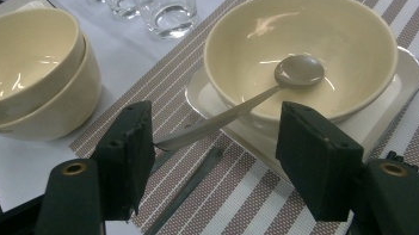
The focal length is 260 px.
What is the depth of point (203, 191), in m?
0.201
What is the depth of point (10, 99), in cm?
18.0
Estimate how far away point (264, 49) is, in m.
0.230
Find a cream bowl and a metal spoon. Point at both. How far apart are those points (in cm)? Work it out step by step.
Cream bowl: at (303, 48), depth ≈ 22.4 cm
Metal spoon: at (299, 69), depth ≈ 21.3 cm
Difference in the image plane ≈ 2.2 cm
Depth difference = 22.4 - 21.3 = 1.1 cm
Straight-line distance = √(difference in the image plane² + depth difference²) = √(2.2² + 1.1²) = 2.5 cm
